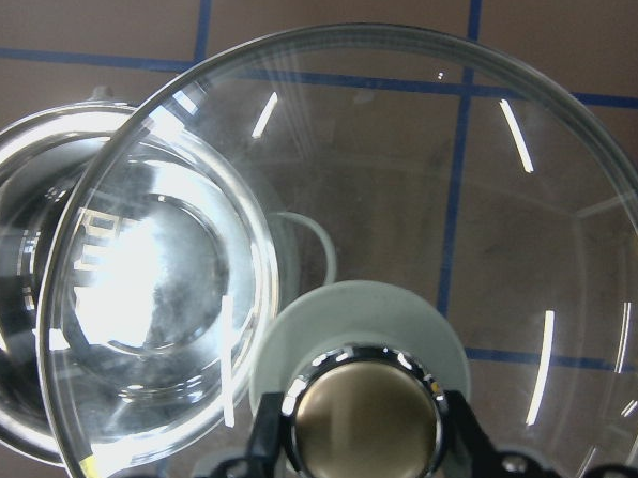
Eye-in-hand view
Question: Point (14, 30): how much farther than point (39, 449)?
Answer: About 119 mm further away.

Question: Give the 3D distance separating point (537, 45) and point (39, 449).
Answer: Straight line: 508 mm.

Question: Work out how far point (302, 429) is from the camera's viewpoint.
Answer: Roughly 132 mm.

